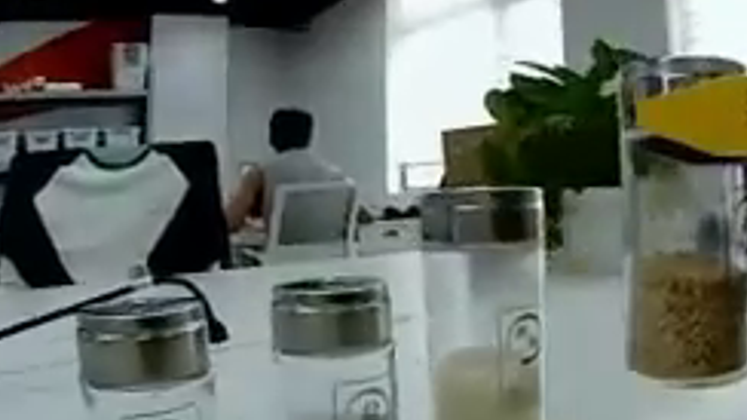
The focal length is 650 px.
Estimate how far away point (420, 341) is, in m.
0.53
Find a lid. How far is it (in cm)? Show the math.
Location: (322, 317)
Edge pixels: (274, 315), (390, 315)
Apparent size = 390 - 274 = 116 px
Real size: about 4.1 cm
Distance = focal length * real size / apparent size = 650 * 4.1 / 116 = 23.0 cm
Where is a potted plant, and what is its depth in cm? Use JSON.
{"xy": [552, 136], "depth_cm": 94.0}
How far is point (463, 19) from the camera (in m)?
3.69
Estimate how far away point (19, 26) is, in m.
3.96
